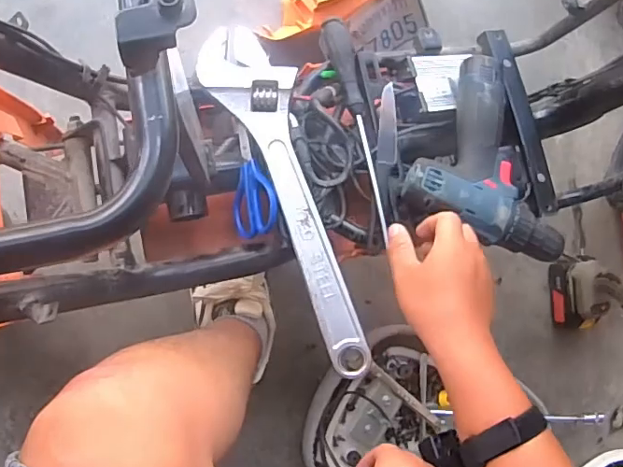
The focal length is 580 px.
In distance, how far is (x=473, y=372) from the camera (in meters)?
0.430

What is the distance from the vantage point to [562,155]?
3.062 feet

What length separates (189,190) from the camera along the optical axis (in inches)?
20.80

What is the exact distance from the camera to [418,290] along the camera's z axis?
47.7 centimetres

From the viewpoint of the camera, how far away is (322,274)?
530mm

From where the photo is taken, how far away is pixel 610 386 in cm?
98.4

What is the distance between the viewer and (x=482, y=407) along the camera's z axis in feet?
1.366
